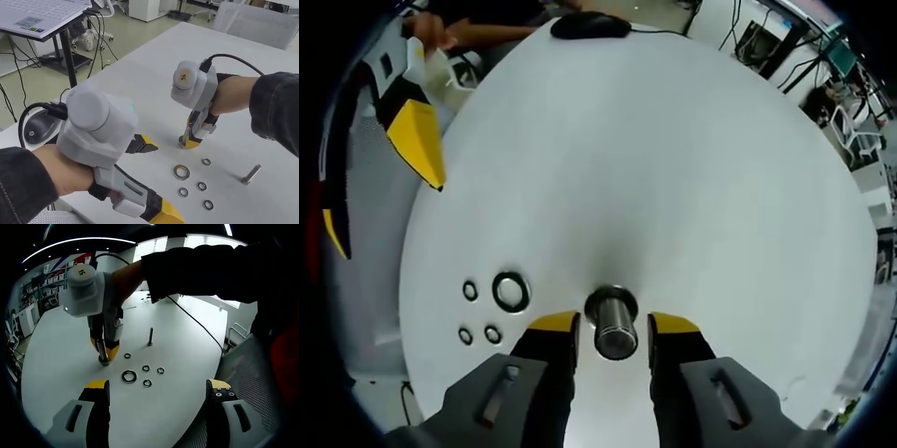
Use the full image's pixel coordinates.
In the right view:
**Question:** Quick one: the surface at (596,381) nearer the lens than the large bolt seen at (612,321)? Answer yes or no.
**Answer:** No

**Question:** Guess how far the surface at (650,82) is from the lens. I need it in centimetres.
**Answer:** Approximately 16.1 cm

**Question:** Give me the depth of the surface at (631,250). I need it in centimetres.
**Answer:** Approximately 14.2 cm

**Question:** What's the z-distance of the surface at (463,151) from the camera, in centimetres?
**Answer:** Approximately 15.3 cm

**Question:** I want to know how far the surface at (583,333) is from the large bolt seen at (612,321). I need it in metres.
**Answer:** Approximately 0.055 m

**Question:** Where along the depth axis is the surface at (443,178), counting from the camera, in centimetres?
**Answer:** Approximately 7.1 cm

